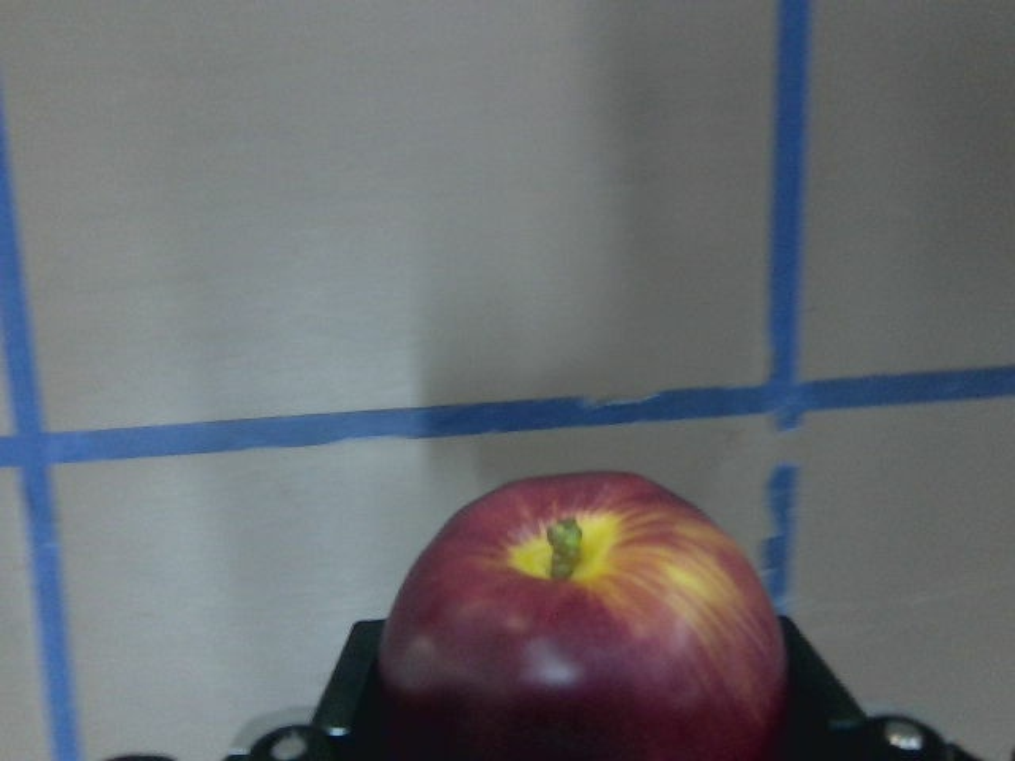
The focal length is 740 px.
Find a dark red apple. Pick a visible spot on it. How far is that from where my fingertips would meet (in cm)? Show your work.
Where the fingertips would meet: pixel (568, 647), depth ≈ 16.0 cm
Dark red apple: pixel (611, 634), depth ≈ 12.7 cm
Ahead = object depth − fingertip depth = 12.7 − 16.0 = -3.3 cm
Right of the fingertips ≈ 0.5 cm
Down from the fingertips ≈ -1.4 cm
Straight-line distance = √(ahead² + right² + down²) = √((-3.3)² + 0.5² + (-1.4)²) = 3.6 cm
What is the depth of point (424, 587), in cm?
14.2
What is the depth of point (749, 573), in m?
0.149
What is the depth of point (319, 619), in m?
0.247
